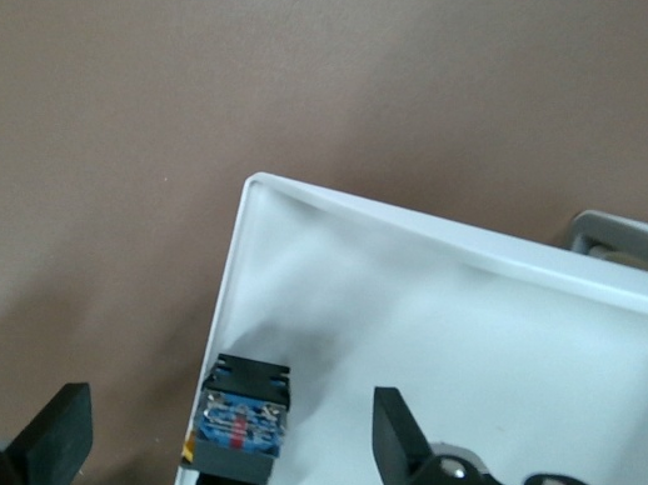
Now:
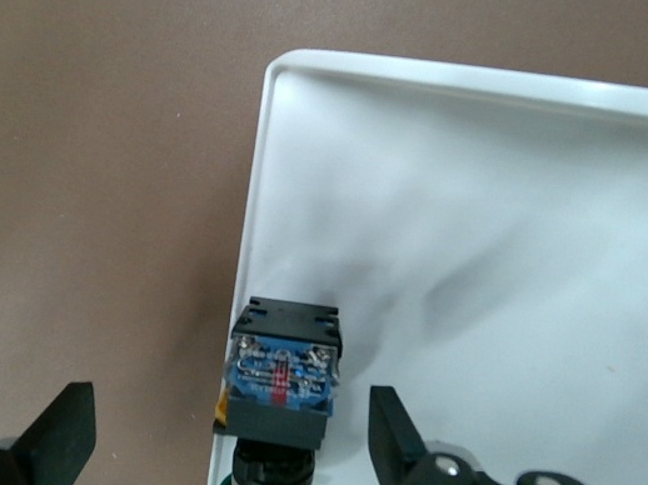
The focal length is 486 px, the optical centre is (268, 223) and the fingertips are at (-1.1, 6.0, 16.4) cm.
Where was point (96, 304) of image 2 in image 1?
[80, 333]
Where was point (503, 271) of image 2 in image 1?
[419, 350]
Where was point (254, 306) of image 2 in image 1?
[222, 363]
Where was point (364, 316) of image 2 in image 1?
[310, 375]
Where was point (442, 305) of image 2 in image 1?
[371, 372]
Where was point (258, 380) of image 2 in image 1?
[221, 427]
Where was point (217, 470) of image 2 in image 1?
out of view
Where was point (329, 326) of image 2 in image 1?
[281, 386]
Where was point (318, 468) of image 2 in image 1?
out of view
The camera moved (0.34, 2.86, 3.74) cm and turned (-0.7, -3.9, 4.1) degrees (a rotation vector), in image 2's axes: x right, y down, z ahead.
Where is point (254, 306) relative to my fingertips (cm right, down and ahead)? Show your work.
Same point in image 1: (222, 363)
Lens distortion: small
Without the rotation = (222, 363) rotated by (0.7, 3.9, -4.1) degrees = (265, 358)
Disparity in y = 358 − 306 = 52 px
Pixels from centre = 358 − 223 = 135 px
Depth = (focal length × move down − pixels from centre × move ahead) ÷ disparity = (486 × 2.86 − 135 × 3.74) ÷ 52 = (1389.96 − 504.9) ÷ 52 = 885.06 ÷ 52 = 17.0 cm
Right of the camera = (x − centre x) × depth ÷ focal length = (254 − 268) × 17.0 ÷ 486 = -0.5 cm
Down from the camera = (y − centre y) × depth ÷ focal length = (306 − 223) × 17.0 ÷ 486 = 2.9 cm
Offset = (right, down, depth) − fingertips = (-0.5, 2.9, 17.0) − (-1.1, 6.0, 16.4) = (0.6, -3.1, 0.6) cm
Between the fingers? no
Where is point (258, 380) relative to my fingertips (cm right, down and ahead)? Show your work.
Same point in image 1: (221, 427)
Lens distortion: small
Without the rotation = (221, 427) rotated by (0.7, 3.9, -4.1) degrees = (269, 421)
Disparity in y = 421 − 380 = 41 px
Pixels from centre = 421 − 223 = 198 px
Depth = (focal length × move down − pixels from centre × move ahead) ÷ disparity = (486 × 2.86 − 198 × 3.74) ÷ 41 = (1389.96 − 740.52) ÷ 41 = 649.44 ÷ 41 = 15.8 cm
Right of the camera = (x − centre x) × depth ÷ focal length = (258 − 268) × 15.8 ÷ 486 = -0.3 cm
Down from the camera = (y − centre y) × depth ÷ focal length = (380 − 223) × 15.8 ÷ 486 = 5.1 cm
Offset = (right, down, depth) − fingertips = (-0.3, 5.1, 15.8) − (-1.1, 6.0, 16.4) = (0.8, -0.9, -0.6) cm
Between the fingers? yes
